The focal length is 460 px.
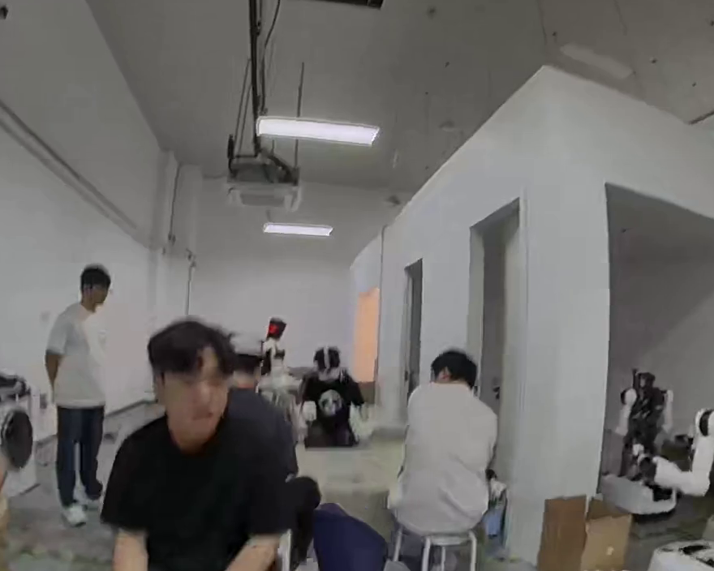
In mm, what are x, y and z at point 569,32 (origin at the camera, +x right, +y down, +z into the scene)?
(2669, -3346, 5045)

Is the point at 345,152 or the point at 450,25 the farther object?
the point at 345,152

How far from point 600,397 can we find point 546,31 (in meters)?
4.897

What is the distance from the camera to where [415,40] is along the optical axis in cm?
575.2

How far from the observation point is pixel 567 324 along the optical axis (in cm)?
239.2

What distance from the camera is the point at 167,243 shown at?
8.821 m

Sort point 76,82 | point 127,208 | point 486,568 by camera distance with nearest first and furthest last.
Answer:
1. point 486,568
2. point 76,82
3. point 127,208

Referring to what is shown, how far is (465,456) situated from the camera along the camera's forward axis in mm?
1737

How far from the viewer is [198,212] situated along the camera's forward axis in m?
9.087

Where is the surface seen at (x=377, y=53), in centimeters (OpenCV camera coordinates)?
(29.2, -331.1, 611.8)

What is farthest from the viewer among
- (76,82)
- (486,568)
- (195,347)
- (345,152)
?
(345,152)

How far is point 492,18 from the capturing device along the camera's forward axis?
16.671ft

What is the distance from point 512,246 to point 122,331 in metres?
6.508

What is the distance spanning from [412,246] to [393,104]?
11.021ft

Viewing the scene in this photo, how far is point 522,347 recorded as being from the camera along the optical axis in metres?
2.741

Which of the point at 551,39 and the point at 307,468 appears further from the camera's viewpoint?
the point at 551,39

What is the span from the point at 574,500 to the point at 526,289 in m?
1.306

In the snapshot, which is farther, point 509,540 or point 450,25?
point 450,25

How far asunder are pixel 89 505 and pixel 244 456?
2.548m

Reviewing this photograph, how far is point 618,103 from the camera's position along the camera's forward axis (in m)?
2.717

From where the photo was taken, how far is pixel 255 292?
894.0cm

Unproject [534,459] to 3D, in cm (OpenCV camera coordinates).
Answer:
(104.3, 98.1, 241.8)

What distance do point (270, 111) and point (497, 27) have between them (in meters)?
4.161
